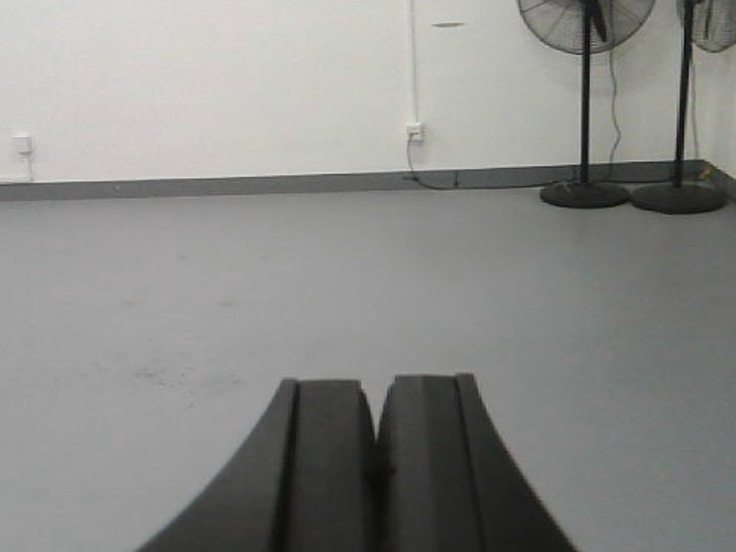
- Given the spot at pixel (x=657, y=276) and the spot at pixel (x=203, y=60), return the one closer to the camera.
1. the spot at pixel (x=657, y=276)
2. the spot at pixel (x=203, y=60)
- 1
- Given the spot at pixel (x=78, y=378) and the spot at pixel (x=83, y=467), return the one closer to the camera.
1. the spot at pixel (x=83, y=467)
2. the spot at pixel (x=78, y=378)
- 1
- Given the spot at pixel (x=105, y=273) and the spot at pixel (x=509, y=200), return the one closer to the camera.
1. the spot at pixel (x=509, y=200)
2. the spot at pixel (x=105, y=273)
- 2
